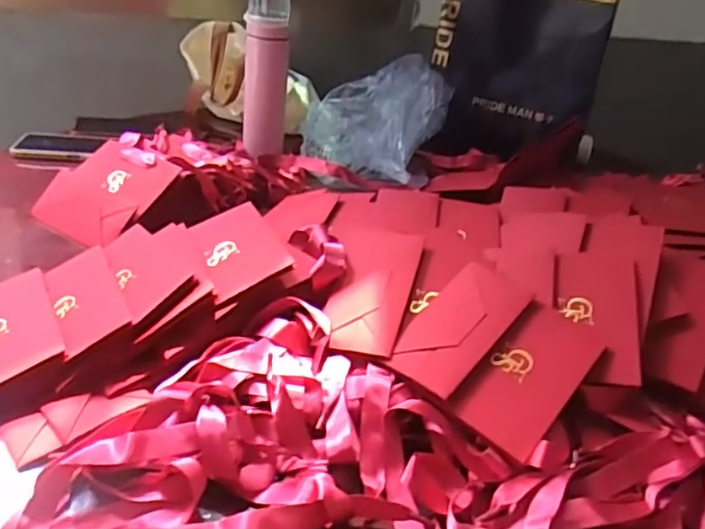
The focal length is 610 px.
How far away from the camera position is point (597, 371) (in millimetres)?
508

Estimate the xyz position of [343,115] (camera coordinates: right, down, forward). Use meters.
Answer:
(-0.016, -0.261, 1.065)

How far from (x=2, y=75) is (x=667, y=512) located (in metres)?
1.322

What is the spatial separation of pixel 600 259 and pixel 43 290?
52.5cm

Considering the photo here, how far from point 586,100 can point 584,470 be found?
784 millimetres

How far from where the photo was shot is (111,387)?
47.6 cm

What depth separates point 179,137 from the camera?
3.024 ft

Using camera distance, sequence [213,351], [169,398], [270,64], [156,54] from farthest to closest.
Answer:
[156,54], [270,64], [213,351], [169,398]

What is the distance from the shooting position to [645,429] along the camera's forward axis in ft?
1.580

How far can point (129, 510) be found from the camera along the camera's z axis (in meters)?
0.407

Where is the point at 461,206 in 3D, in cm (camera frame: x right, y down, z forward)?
(12.9, -6.8, 71.2)

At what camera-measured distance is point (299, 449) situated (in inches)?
18.23

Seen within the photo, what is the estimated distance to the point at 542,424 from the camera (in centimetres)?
46.9

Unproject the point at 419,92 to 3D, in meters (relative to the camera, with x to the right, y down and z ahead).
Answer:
(0.118, -0.302, 1.061)

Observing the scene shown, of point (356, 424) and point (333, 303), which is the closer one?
point (356, 424)

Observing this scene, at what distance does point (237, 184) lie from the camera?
823 millimetres

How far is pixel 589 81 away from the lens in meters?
1.041

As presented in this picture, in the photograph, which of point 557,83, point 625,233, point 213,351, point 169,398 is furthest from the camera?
point 557,83

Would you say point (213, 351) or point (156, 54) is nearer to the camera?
point (213, 351)

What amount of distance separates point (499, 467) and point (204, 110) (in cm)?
96.0

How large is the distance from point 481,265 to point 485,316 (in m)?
0.065

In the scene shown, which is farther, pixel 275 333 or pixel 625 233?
pixel 625 233

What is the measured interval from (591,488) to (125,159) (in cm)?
64.5
